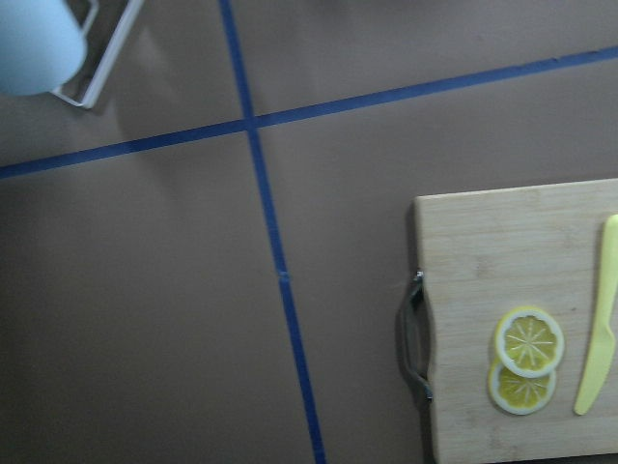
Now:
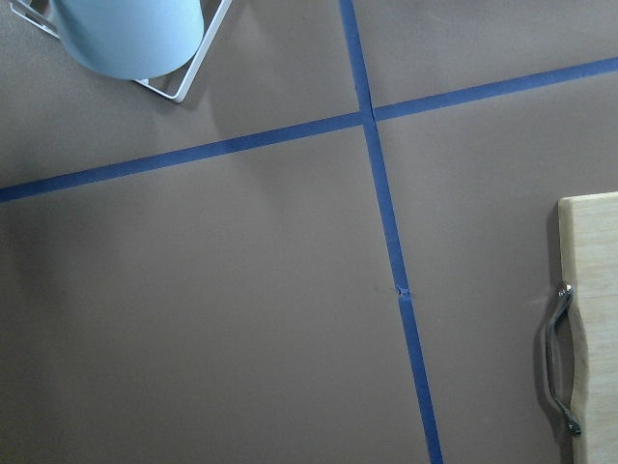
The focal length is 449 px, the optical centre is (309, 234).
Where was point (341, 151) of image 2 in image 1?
[227, 152]
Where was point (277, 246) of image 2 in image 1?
[173, 233]
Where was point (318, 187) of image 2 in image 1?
[207, 183]
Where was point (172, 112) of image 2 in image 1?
[83, 117]
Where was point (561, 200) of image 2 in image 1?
[414, 198]
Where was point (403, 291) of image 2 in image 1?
[282, 273]
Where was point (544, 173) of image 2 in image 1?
[402, 174]
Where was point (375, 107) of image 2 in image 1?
[256, 116]
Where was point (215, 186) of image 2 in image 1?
[120, 180]
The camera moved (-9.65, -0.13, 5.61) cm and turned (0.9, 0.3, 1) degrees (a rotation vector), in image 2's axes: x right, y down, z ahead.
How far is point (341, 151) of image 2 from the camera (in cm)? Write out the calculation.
Same point in image 1: (227, 152)
Lens distortion: small
Without the rotation = (227, 152) rotated by (-0.9, -0.3, -1) degrees = (223, 161)
Disparity in x = 223 − 341 = -118 px
Pixels from centre = 223 − 309 = -86 px
Depth = (focal length × move right − pixels from centre × move ahead) ÷ disparity = (449 × (-9.65) − (-86) × 5.61) ÷ (-118) = (-4332.85 − (-482.46)) ÷ (-118) = -3850.39 ÷ (-118) = 32.6 cm
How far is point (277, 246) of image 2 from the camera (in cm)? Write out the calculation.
Same point in image 1: (173, 233)
Lens distortion: small
Without the rotation = (173, 233) rotated by (-0.9, -0.3, -1) degrees = (170, 242)
Disparity in x = 170 − 277 = -107 px
Pixels from centre = 170 − 309 = -139 px
Depth = (focal length × move right − pixels from centre × move ahead) ÷ disparity = (449 × (-9.65) − (-139) × 5.61) ÷ (-107) = (-4332.85 − (-779.79)) ÷ (-107) = -3553.06 ÷ (-107) = 33.2 cm
